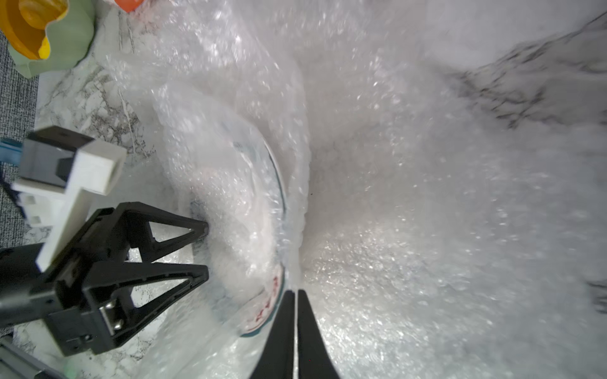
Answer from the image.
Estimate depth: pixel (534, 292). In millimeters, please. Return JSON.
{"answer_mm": 142}
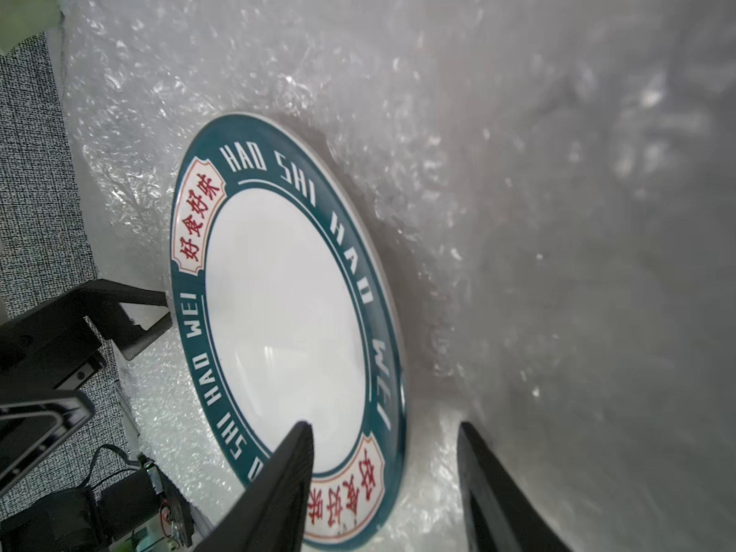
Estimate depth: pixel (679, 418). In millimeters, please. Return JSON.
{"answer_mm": 64}
